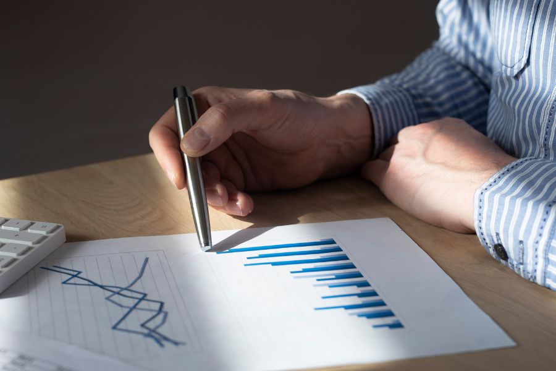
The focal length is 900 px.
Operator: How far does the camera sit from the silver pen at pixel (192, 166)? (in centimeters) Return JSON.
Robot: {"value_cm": 73}
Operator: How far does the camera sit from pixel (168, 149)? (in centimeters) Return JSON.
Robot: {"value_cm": 75}
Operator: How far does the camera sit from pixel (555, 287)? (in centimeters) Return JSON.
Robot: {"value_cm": 62}
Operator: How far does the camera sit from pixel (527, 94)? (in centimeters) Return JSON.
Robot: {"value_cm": 77}
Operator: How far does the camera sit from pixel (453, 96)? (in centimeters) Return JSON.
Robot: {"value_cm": 90}
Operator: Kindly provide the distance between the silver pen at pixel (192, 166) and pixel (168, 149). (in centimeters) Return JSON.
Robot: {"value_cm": 4}
